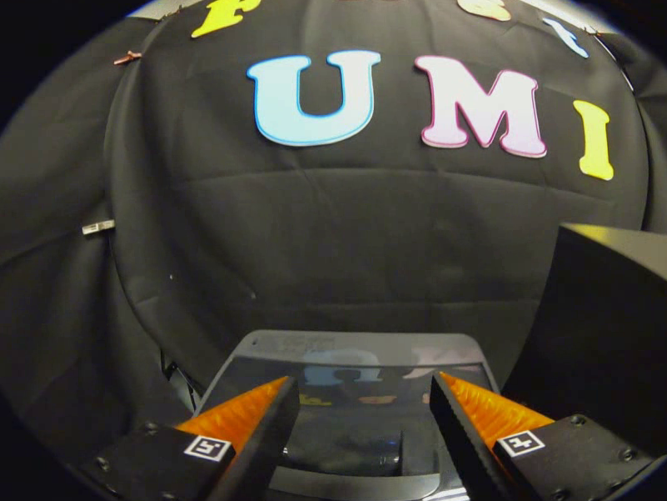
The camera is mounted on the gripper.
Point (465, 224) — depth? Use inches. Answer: About 24.3 in.
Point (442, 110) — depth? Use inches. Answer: About 21.1 in.
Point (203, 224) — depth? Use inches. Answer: About 26.1 in.
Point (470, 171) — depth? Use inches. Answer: About 22.7 in.
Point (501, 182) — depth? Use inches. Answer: About 22.6 in.
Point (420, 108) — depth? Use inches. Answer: About 21.4 in.
